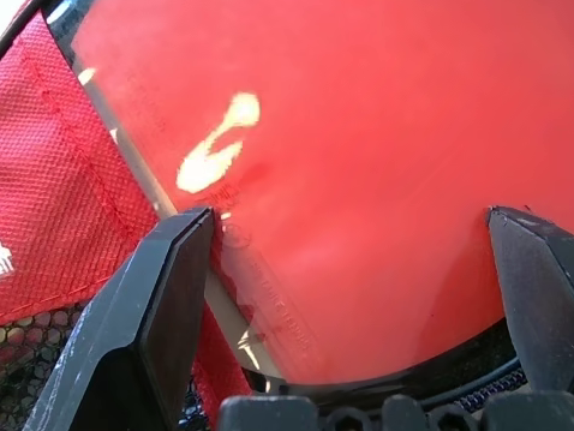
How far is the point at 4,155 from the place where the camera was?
0.123m

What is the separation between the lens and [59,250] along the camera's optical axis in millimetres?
117

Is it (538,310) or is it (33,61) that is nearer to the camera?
(538,310)

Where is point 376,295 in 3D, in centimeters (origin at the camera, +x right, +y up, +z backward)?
(2.2, -1.9, -11.3)

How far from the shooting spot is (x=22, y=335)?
4.39 inches

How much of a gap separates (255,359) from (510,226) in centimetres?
6.7

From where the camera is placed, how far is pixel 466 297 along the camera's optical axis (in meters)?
0.111

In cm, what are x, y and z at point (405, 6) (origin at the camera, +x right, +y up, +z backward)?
(3.3, 5.7, -12.6)

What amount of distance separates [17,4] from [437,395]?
170 mm

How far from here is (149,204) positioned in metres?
0.123

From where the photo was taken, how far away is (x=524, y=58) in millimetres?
119

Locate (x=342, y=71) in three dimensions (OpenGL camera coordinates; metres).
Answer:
(0.015, 0.039, -0.126)

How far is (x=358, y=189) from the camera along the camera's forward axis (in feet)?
0.390

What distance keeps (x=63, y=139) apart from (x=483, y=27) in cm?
11.5

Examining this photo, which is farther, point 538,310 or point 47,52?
point 47,52

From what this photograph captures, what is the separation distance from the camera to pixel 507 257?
100 millimetres

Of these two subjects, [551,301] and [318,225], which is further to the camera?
[318,225]

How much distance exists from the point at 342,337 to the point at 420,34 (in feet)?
0.270

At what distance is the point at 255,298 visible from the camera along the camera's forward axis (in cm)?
11.8

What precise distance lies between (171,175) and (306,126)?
38 mm
